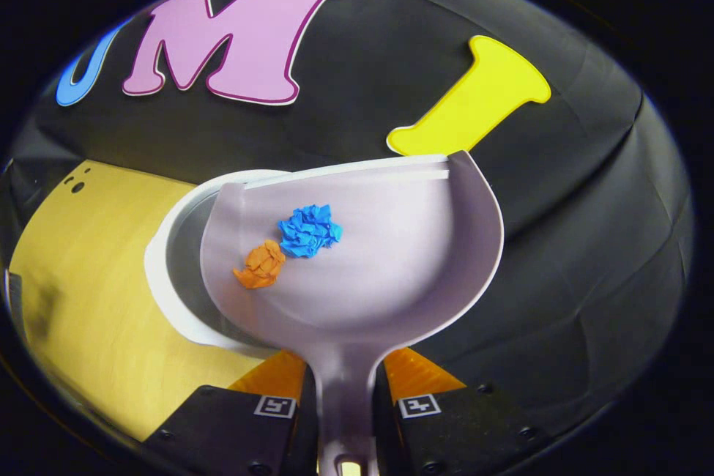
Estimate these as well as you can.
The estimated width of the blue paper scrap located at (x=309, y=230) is 4.5 cm.
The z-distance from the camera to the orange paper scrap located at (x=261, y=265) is 16.9 cm.
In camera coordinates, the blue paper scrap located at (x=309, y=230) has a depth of 16.9 cm.
